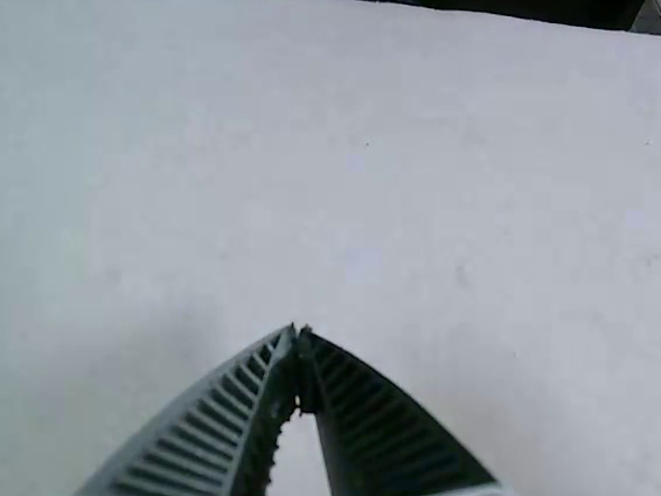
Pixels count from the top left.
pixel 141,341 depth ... 0.167 metres.
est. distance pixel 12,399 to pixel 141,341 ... 0.038 metres.
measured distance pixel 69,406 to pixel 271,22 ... 0.191 metres.
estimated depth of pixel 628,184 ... 0.229 metres.
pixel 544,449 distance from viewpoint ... 0.167 metres.
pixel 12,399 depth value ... 0.151 metres.
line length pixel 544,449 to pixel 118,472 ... 0.134 metres.
